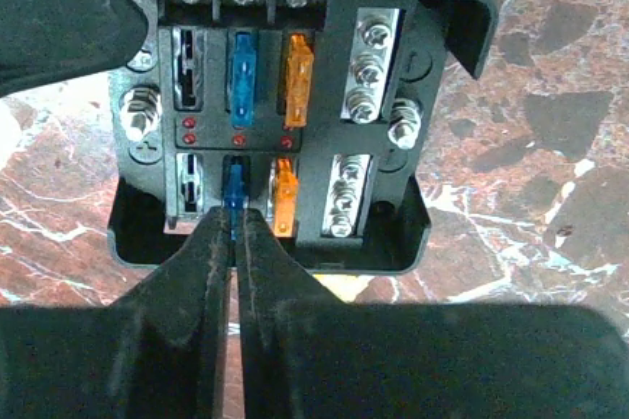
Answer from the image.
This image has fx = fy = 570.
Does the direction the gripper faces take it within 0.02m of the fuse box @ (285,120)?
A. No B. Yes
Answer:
A
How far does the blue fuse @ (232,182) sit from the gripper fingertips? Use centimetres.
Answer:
0.9cm
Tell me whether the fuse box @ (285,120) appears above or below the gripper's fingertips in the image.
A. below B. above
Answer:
B
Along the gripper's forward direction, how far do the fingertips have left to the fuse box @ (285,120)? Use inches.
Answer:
0.3in
